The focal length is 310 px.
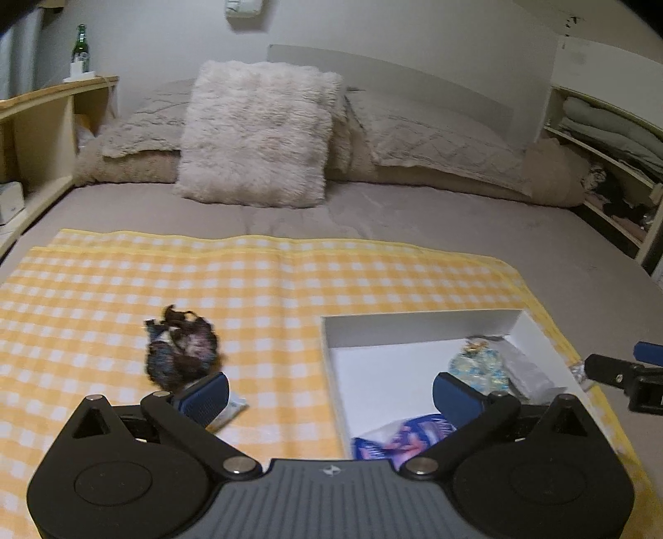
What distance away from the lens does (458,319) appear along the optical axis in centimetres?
38.8

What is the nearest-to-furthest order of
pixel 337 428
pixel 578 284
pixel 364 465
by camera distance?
pixel 364 465
pixel 337 428
pixel 578 284

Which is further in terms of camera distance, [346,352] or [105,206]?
[105,206]

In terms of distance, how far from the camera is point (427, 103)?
1.046 metres

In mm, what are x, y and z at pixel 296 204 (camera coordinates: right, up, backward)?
(-77, 217, -653)

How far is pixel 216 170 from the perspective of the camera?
1.965ft

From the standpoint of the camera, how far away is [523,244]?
0.724m

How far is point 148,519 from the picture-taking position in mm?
38

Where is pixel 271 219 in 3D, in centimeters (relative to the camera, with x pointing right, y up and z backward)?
(-12.0, 16.8, -60.4)

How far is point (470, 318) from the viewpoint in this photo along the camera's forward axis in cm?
39.3

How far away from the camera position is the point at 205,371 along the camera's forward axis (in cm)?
31.2

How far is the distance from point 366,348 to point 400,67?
1.143 meters

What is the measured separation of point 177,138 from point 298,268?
50.6 cm

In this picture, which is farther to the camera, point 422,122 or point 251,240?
point 422,122

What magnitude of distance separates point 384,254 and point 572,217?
113.7cm

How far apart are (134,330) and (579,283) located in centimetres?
95.2

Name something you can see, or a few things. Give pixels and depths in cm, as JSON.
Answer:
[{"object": "yellow checked blanket", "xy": [269, 290], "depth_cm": 43.7}]

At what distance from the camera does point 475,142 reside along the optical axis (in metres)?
0.896
